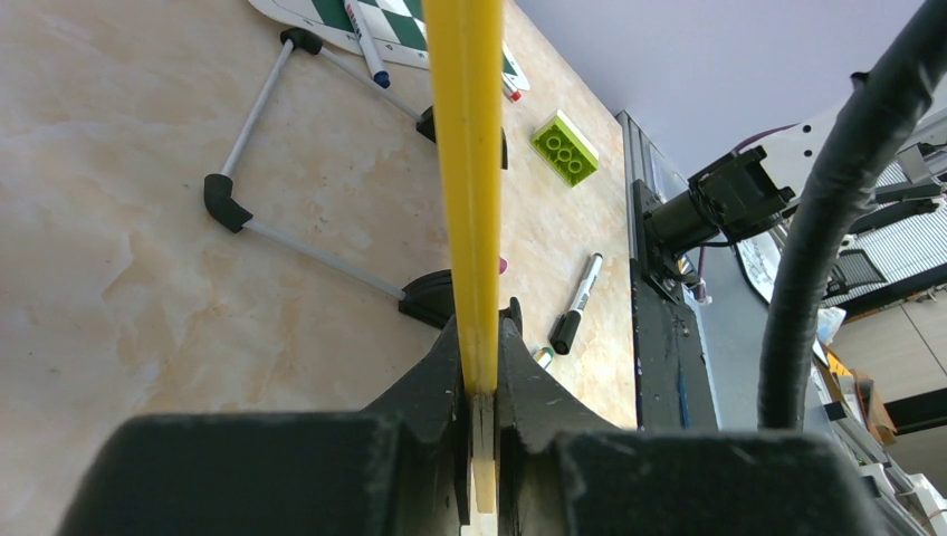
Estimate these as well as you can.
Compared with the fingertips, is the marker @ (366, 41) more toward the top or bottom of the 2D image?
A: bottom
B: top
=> B
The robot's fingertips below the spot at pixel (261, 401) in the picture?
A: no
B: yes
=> A
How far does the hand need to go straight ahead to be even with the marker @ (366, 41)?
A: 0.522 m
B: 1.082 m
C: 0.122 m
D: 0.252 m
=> D
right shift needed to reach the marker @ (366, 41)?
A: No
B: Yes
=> A
